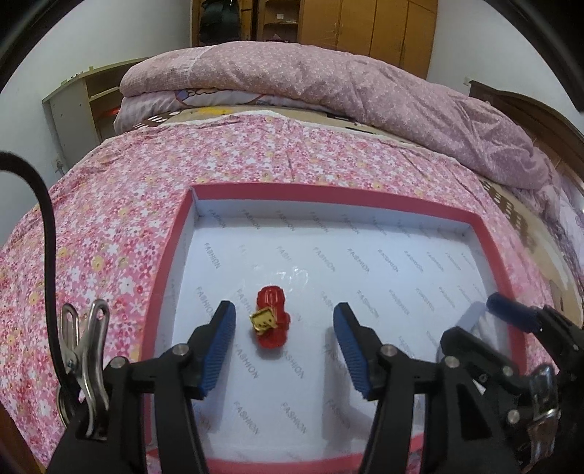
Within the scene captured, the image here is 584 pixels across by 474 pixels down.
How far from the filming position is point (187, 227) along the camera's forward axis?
15.0cm

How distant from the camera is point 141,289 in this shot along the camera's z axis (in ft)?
0.43

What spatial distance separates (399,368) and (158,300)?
0.12m

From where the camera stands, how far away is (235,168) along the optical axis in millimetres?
239

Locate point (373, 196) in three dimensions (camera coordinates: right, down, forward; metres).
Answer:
(0.072, -0.042, 0.165)

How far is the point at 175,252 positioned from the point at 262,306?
0.214 ft

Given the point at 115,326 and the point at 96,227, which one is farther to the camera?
the point at 96,227

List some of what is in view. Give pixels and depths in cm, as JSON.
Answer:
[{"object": "red-rimmed box lid", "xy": [166, 255], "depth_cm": 12.0}, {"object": "red toy", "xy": [272, 317], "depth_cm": 11.9}]

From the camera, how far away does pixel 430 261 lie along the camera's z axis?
16.8 centimetres

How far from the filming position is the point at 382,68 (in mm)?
474

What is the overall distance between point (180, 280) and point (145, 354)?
2.39 inches

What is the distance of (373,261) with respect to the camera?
0.531 feet

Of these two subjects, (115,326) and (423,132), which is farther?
(423,132)

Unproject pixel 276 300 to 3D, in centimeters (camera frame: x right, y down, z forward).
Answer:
(-0.4, 3.0, 12.9)

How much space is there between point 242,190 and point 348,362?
0.425 ft

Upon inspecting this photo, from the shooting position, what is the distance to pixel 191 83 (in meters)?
0.45

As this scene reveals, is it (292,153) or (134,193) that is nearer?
(134,193)

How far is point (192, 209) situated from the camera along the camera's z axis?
156mm
